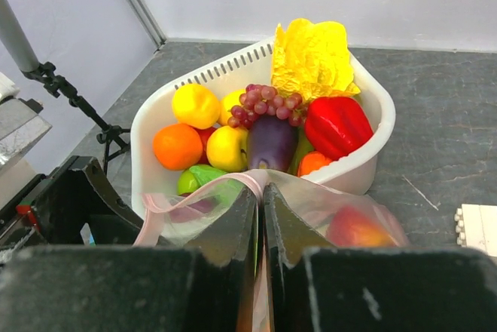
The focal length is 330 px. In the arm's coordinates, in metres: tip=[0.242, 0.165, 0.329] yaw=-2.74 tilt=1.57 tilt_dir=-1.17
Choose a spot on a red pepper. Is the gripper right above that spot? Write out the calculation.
Red pepper: pixel (339, 131)
Where the gripper would land: (339, 329)
Error right in the image ≈ 0.043 m
Error up in the image ≈ 0.181 m
Image right, in the arm's axes = (cos(yaw), sin(yaw)) = (cos(-2.74), sin(-2.74)) = (-0.920, -0.391)
Image up, in the arm's axes = (-sin(yaw), cos(yaw)) = (0.391, -0.920)
Move = error right × image right + error up × image up = 0.043 × (-0.920, -0.391) + 0.181 × (0.391, -0.920) = (0.031, -0.183) m
New position = tip + move = (0.242, 0.165) + (0.031, -0.183) = (0.273, -0.018) m
Length of the move = √(0.031² + (-0.183)²) = 0.186 m
Lined up (within 0.02 m)? 0.186 ≥ 0.02, so no
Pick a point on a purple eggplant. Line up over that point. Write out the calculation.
Purple eggplant: pixel (272, 136)
Where the gripper would land: (339, 329)
Error right in the image ≈ -0.044 m
Error up in the image ≈ 0.214 m
Image right, in the arm's axes = (cos(yaw), sin(yaw)) = (cos(-2.74), sin(-2.74)) = (-0.920, -0.391)
Image up, in the arm's axes = (-sin(yaw), cos(yaw)) = (0.391, -0.920)
Move = error right × image right + error up × image up = -0.044 × (-0.920, -0.391) + 0.214 × (0.391, -0.920) = (0.124, -0.180) m
New position = tip + move = (0.242, 0.165) + (0.124, -0.180) = (0.366, -0.015) m
Length of the move = √(0.124² + (-0.180)²) = 0.219 m
Lined up before moving (within 0.02 m)? 0.219 ≥ 0.02, so no
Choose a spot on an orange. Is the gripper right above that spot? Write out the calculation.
Orange: pixel (177, 145)
Where the gripper would land: (339, 329)
Error right in the image ≈ -0.189 m
Error up in the image ≈ 0.232 m
Image right, in the arm's axes = (cos(yaw), sin(yaw)) = (cos(-2.74), sin(-2.74)) = (-0.920, -0.391)
Image up, in the arm's axes = (-sin(yaw), cos(yaw)) = (0.391, -0.920)
Move = error right × image right + error up × image up = -0.189 × (-0.920, -0.391) + 0.232 × (0.391, -0.920) = (0.265, -0.140) m
New position = tip + move = (0.242, 0.165) + (0.265, -0.140) = (0.507, 0.025) m
Length of the move = √(0.265² + (-0.140)²) = 0.300 m
Lined up (within 0.02 m)? 0.300 ≥ 0.02, so no
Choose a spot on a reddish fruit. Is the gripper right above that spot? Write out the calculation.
Reddish fruit: pixel (205, 132)
Where the gripper would land: (339, 329)
Error right in the image ≈ -0.160 m
Error up in the image ≈ 0.273 m
Image right, in the arm's axes = (cos(yaw), sin(yaw)) = (cos(-2.74), sin(-2.74)) = (-0.920, -0.391)
Image up, in the arm's axes = (-sin(yaw), cos(yaw)) = (0.391, -0.920)
Move = error right × image right + error up × image up = -0.160 × (-0.920, -0.391) + 0.273 × (0.391, -0.920) = (0.254, -0.189) m
New position = tip + move = (0.242, 0.165) + (0.254, -0.189) = (0.496, -0.024) m
Length of the move = √(0.254² + (-0.189)²) = 0.317 m
Lined up (within 0.02 m)? 0.317 ≥ 0.02, so no
